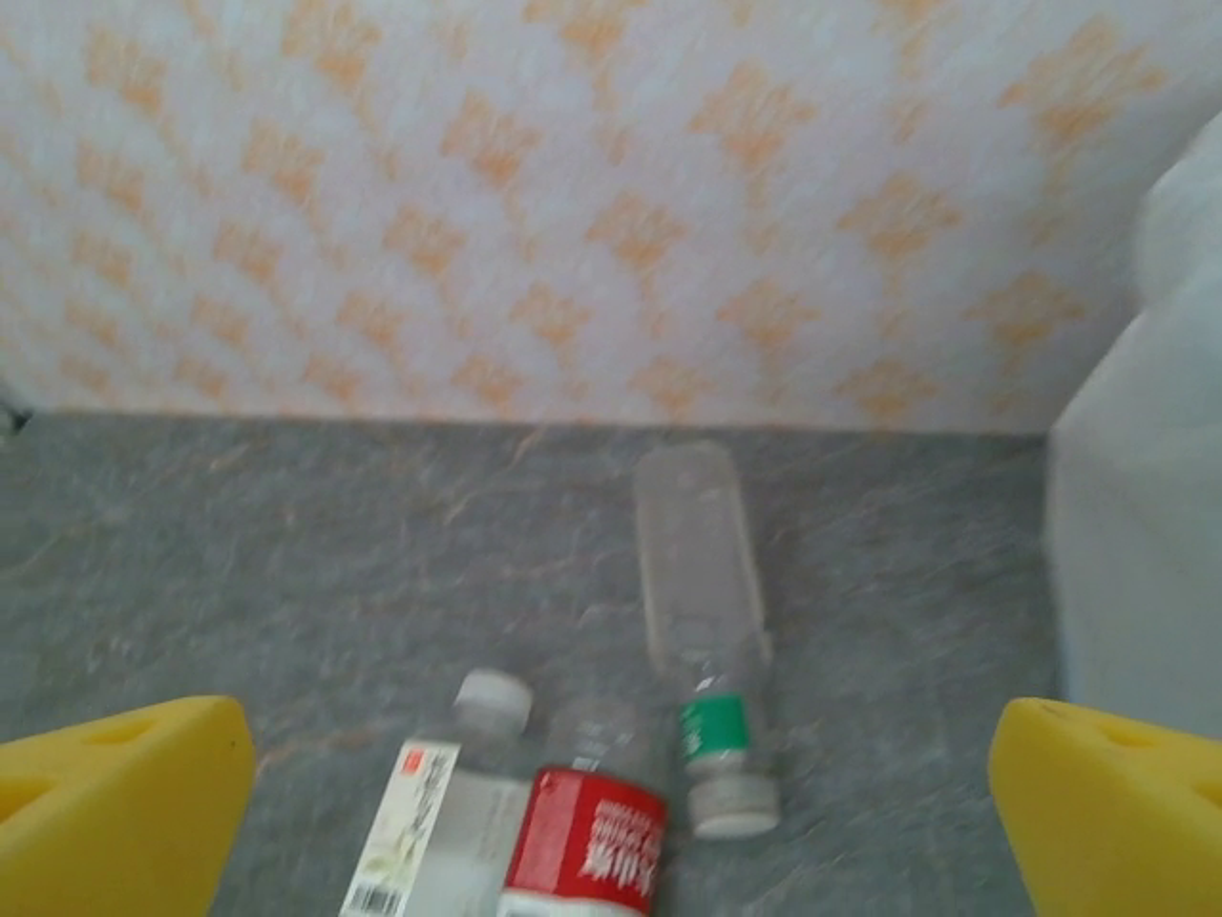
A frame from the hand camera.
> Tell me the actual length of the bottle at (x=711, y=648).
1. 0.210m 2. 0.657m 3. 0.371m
1
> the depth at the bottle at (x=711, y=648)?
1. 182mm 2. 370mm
2
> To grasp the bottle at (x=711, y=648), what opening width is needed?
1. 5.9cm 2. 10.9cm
1
